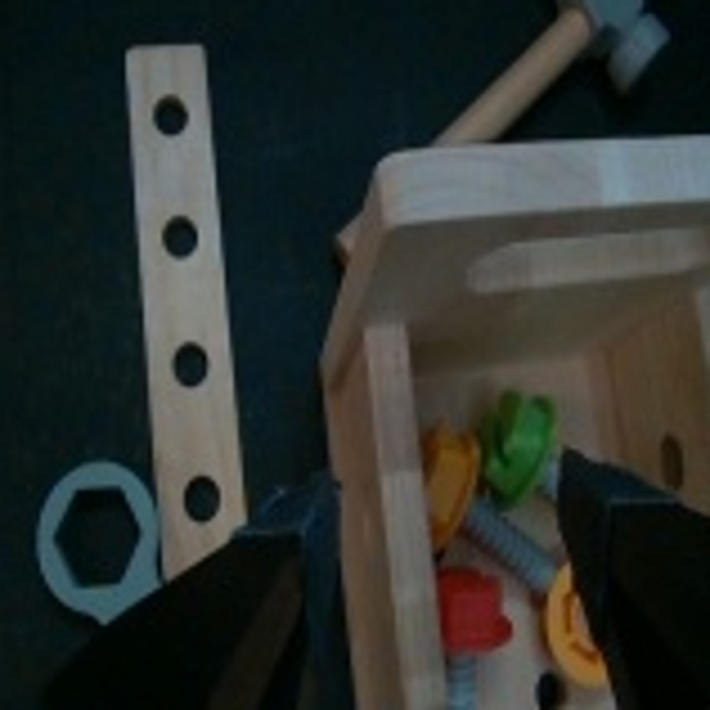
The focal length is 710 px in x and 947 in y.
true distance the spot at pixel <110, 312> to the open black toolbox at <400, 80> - open black toolbox not found
